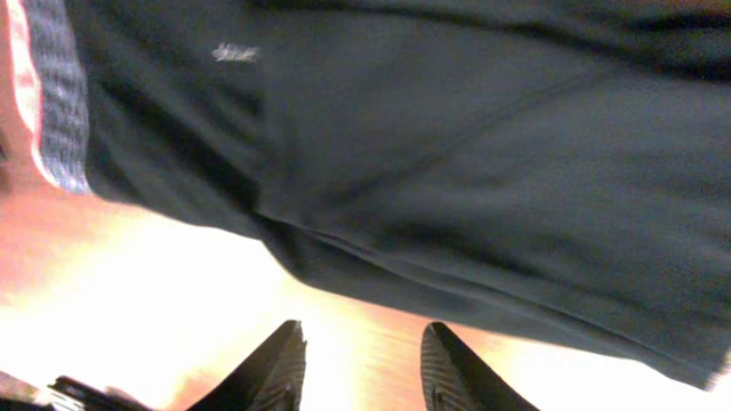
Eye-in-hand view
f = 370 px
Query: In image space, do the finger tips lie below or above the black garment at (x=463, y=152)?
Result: below
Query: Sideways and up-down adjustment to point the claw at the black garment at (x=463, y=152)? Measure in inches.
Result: right 2, up 0
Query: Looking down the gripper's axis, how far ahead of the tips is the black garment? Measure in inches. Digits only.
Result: 5
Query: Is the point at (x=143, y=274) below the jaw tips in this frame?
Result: no
